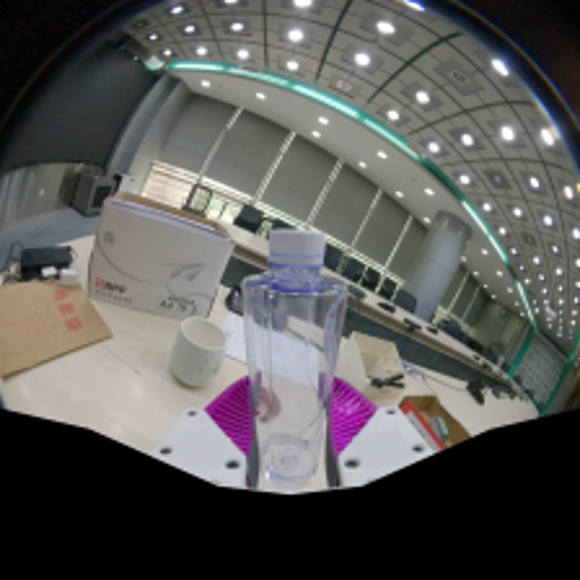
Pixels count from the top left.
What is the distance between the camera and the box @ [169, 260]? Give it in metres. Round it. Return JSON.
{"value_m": 0.4}

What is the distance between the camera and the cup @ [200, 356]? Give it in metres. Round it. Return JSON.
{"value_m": 0.3}

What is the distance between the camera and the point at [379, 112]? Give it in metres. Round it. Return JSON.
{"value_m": 2.2}

